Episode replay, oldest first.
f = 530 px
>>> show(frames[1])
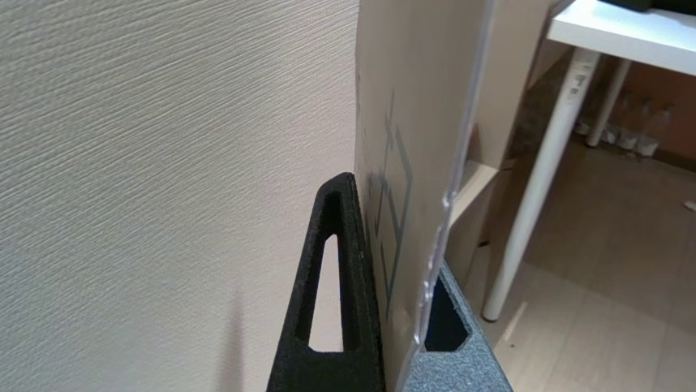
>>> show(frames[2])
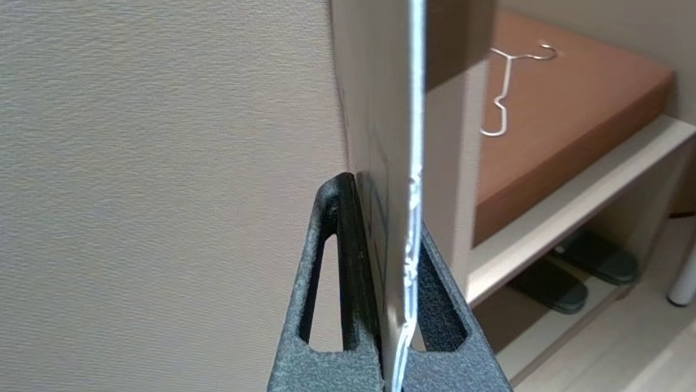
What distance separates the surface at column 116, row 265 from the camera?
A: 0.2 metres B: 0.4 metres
A: 0.2 metres
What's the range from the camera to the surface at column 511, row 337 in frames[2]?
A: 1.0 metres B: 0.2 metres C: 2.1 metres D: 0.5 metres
A: 1.0 metres
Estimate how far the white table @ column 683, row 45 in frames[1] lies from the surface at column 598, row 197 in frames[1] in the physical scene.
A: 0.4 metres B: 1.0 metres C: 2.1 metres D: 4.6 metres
B: 1.0 metres
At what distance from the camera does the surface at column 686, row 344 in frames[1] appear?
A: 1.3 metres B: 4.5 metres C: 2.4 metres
A: 1.3 metres
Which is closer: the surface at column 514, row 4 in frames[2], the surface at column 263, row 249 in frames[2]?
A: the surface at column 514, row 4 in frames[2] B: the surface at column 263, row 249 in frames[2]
B: the surface at column 263, row 249 in frames[2]
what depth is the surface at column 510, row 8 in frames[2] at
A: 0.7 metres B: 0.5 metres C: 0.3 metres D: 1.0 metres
D: 1.0 metres
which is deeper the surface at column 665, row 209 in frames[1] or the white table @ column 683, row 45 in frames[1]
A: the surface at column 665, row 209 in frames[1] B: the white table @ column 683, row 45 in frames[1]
A: the surface at column 665, row 209 in frames[1]
